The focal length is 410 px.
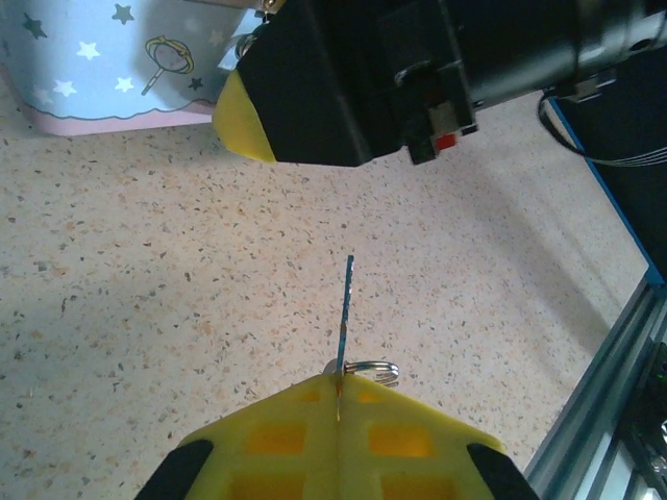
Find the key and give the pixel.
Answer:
(346, 307)

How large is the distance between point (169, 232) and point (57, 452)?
0.093 meters

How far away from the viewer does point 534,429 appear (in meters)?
0.281

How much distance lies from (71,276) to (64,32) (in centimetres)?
8.5

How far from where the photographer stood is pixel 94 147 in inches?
7.10

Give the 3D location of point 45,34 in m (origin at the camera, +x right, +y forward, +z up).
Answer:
(-0.091, 0.127, 0.068)

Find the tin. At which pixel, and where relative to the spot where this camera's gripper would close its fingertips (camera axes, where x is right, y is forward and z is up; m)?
(94,63), offset (-0.084, 0.046, 0.099)

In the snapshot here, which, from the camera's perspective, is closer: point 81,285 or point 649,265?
point 81,285

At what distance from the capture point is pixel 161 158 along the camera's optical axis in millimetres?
198

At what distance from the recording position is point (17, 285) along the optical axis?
0.471ft

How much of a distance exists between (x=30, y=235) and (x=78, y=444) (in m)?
0.078

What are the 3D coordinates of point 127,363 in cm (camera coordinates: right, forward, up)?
(-7.9, 15.4, -4.3)

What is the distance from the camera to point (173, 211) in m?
0.190

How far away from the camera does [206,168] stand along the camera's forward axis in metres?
0.211

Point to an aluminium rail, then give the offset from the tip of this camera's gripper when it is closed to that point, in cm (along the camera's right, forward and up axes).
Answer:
(615, 396), offset (26.1, 28.1, -10.3)

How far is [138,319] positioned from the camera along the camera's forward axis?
162 mm

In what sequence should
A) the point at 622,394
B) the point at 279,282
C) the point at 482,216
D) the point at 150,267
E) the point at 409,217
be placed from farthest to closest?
the point at 622,394, the point at 482,216, the point at 409,217, the point at 279,282, the point at 150,267

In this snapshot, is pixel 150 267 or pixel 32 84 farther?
pixel 150 267

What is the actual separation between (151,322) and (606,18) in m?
0.186

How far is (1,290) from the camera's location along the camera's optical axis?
14.0cm
